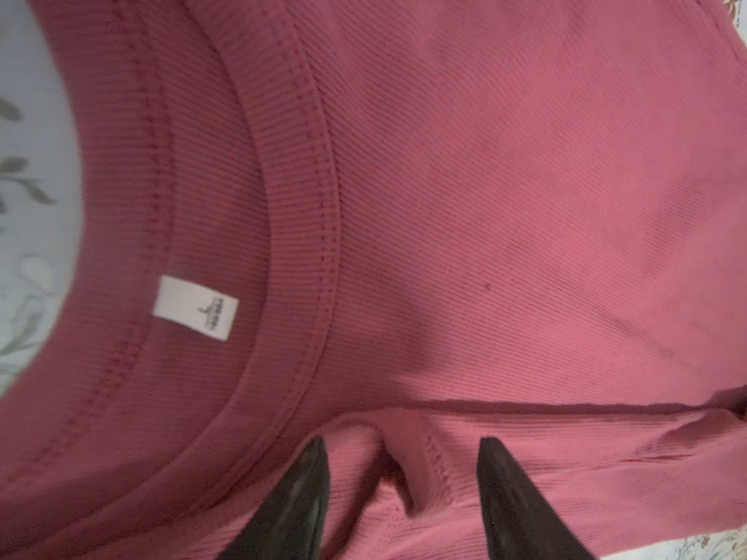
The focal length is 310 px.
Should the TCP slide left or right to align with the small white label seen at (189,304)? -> left
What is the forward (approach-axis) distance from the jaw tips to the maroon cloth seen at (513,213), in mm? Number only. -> 46
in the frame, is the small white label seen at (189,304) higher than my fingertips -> yes
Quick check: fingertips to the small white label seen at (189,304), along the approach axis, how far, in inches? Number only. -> 0.5
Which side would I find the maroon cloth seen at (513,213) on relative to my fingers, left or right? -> right
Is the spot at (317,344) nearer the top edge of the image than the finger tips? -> yes
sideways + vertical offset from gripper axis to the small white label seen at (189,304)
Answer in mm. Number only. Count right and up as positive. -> (-62, 43)
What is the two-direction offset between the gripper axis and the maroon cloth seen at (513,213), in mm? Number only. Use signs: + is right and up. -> (35, 57)
